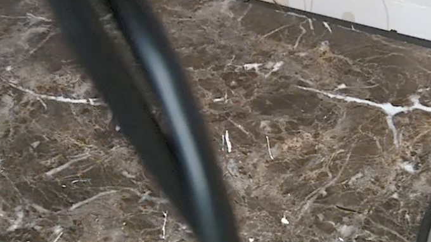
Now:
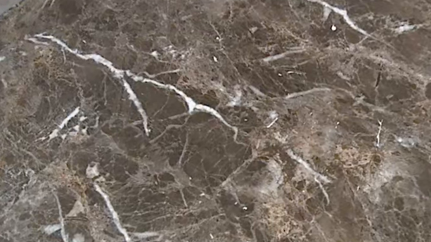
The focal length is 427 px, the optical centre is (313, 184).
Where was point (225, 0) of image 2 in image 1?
[5, 118]
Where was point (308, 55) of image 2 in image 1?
[93, 160]
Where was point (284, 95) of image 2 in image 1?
[69, 206]
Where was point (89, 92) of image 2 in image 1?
out of view
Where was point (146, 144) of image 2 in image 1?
out of view
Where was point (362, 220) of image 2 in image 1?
out of view
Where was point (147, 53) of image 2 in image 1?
out of view
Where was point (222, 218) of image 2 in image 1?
out of view
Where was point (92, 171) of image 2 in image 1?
out of view
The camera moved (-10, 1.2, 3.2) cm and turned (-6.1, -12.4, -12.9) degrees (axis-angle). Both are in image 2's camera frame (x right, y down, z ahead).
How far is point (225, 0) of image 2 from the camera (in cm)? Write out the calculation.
In image 1: (5, 118)
Lens distortion: small, but non-square pixels can throw off triangulation
Depth ≈ 46.6 cm
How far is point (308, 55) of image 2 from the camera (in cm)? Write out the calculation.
In image 1: (93, 160)
Lens distortion: small, but non-square pixels can throw off triangulation
Depth ≈ 40.7 cm
